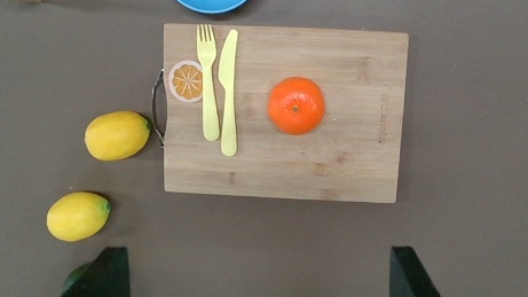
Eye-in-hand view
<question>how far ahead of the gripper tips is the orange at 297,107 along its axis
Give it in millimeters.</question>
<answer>388 millimeters</answer>
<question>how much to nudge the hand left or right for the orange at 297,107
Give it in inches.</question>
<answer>right 0.8 inches</answer>
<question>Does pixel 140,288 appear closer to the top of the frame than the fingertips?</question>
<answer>no</answer>
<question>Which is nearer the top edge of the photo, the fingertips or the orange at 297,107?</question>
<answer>the orange at 297,107</answer>
